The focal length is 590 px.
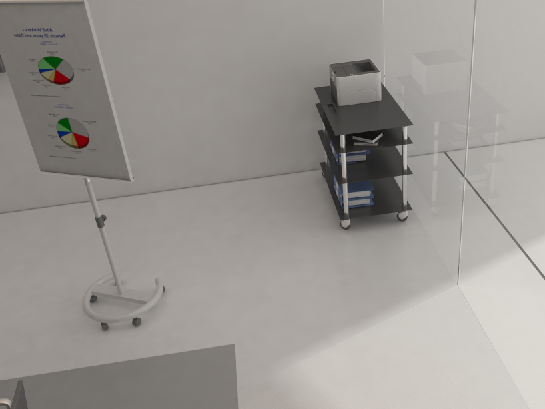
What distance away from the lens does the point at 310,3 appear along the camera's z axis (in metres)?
4.74

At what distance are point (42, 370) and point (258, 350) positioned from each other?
4.39ft

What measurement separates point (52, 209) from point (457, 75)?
12.4 ft

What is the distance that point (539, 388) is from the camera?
2909 millimetres

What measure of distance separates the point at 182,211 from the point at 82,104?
195 centimetres

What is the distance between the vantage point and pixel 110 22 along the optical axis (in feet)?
15.3

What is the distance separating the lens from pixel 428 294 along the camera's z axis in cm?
390

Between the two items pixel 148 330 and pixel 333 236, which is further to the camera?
pixel 333 236

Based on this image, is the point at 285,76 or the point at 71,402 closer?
the point at 71,402

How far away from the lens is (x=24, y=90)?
3416mm

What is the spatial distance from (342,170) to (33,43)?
2229mm

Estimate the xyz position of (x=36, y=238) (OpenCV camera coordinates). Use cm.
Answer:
(-197, 28, 504)

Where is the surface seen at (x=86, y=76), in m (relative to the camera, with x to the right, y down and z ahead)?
(-1.00, -0.69, 3.20)

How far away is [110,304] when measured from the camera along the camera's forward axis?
4.19 meters

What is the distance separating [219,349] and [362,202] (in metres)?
1.67

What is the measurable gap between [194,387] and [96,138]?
154 cm

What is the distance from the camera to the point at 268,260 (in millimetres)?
4422

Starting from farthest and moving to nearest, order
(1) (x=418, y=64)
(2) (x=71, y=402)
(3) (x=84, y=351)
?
(1) (x=418, y=64) > (3) (x=84, y=351) > (2) (x=71, y=402)

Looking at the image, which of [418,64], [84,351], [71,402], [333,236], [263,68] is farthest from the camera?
[263,68]

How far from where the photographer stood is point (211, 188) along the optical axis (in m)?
5.43

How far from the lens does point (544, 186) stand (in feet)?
8.33

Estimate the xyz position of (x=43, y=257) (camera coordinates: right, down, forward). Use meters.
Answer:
(-1.82, 0.42, 4.78)
